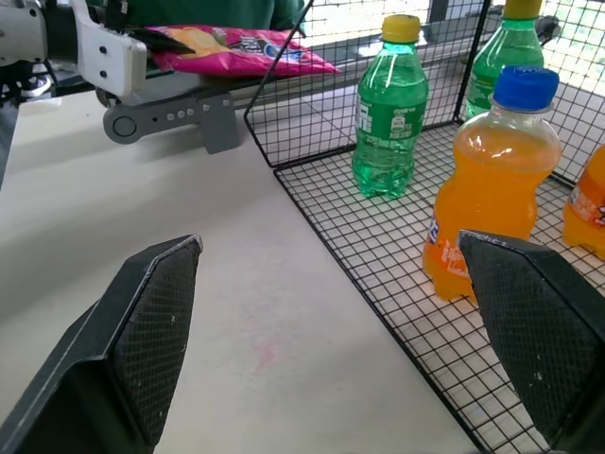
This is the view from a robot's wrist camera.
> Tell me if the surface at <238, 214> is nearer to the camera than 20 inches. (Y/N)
Y
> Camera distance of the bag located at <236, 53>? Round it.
16 inches
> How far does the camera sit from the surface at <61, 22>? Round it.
12 inches
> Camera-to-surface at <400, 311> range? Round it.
10 inches
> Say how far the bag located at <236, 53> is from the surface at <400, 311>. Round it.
13 inches
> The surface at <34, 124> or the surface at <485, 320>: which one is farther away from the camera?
the surface at <34, 124>
